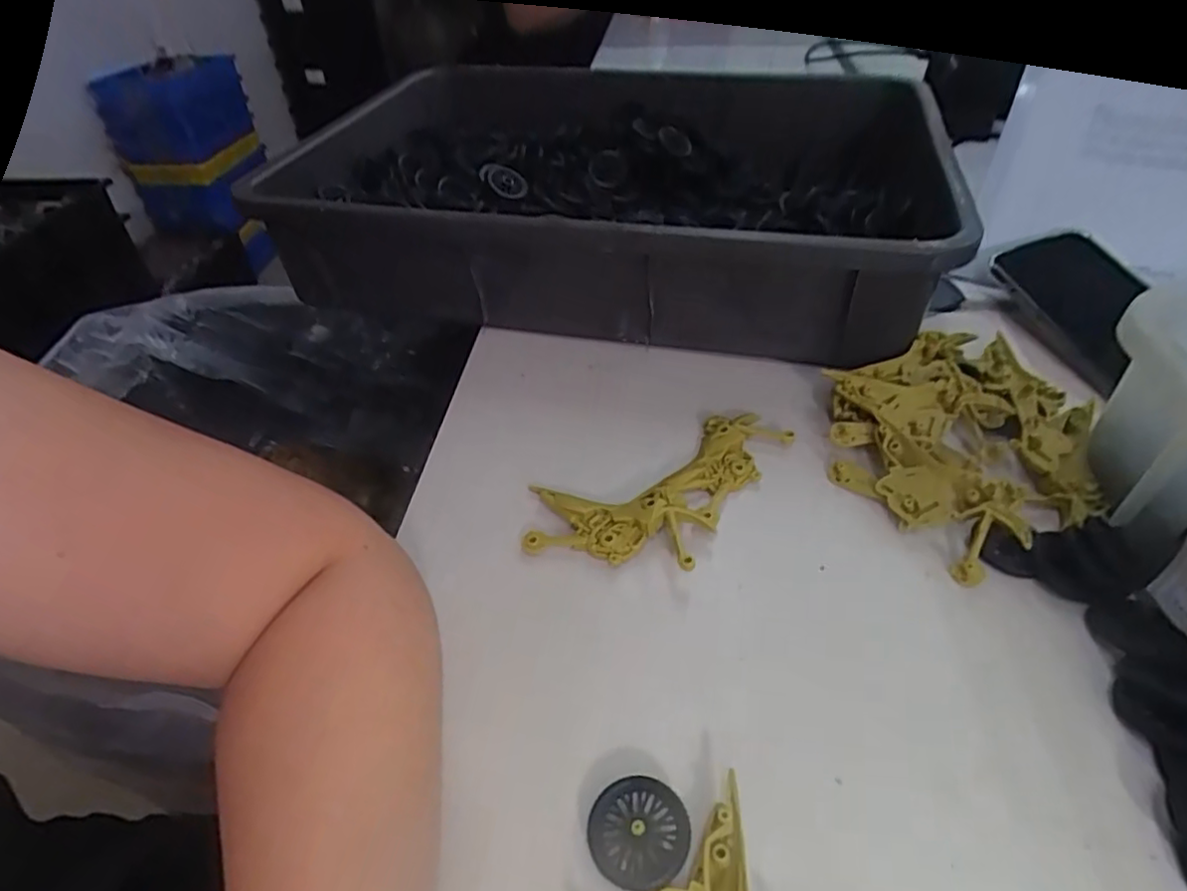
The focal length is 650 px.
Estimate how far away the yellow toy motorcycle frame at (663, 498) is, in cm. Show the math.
Opposite edges: (520, 545), (793, 438)
Physical size ≈ 16.7 cm
Size in the image = √((793 − 520)² + (545 − 438)²) = 293 px
Distance = focal length × physical size / size in the image = 650 × 16.7 / 293 = 37.0 cm
